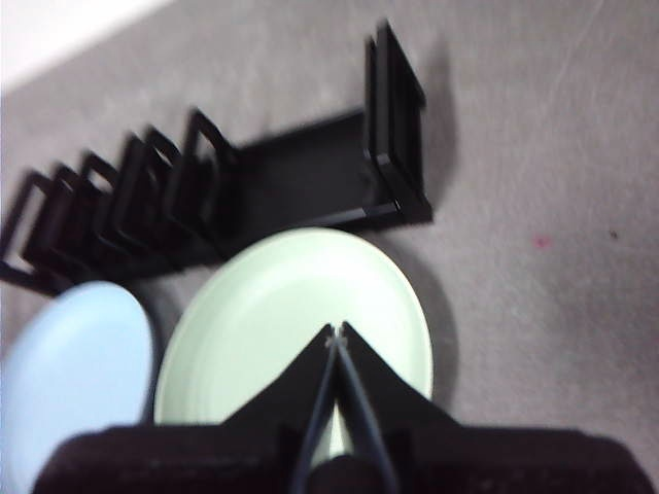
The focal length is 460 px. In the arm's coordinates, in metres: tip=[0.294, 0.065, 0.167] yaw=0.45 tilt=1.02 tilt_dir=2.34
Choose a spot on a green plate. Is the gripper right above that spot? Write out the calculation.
Green plate: at (278, 310)
Going straight down, the gripper lands at: (463, 434)
Error right in the image ≈ -0.127 m
Error up in the image ≈ 0.097 m
Image right, in the arm's axes = (cos(yaw), sin(yaw)) = (cos(0.45), sin(0.45)) = (0.900, 0.435)
Image up, in the arm's axes = (-sin(yaw), cos(yaw)) = (-0.435, 0.900)
Move = error right × image right + error up × image up = -0.127 × (0.900, 0.435) + 0.097 × (-0.435, 0.900) = (-0.156, 0.032) m
Goal = tip + move = (0.294, 0.065) + (-0.156, 0.032) = (0.138, 0.097) m
Distance to move = √((-0.156)² + 0.032²) = 0.159 m
Lined up (within 0.02 m)? 0.159 ≥ 0.02, so no
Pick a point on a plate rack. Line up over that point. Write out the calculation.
Plate rack: at (258, 190)
Going straight down, the gripper lands at: (463, 434)
Error right in the image ≈ -0.150 m
Error up in the image ≈ 0.211 m
Image right, in the arm's axes = (cos(yaw), sin(yaw)) = (cos(0.45), sin(0.45)) = (0.900, 0.435)
Image up, in the arm's axes = (-sin(yaw), cos(yaw)) = (-0.435, 0.900)
Move = error right × image right + error up × image up = -0.150 × (0.900, 0.435) + 0.211 × (-0.435, 0.900) = (-0.227, 0.125) m
Goal = tip + move = (0.294, 0.065) + (-0.227, 0.125) = (0.067, 0.190) m
Distance to move = √((-0.227)² + 0.125²) = 0.259 m
Lined up before moving (within 0.02 m)? 0.259 ≥ 0.02, so no
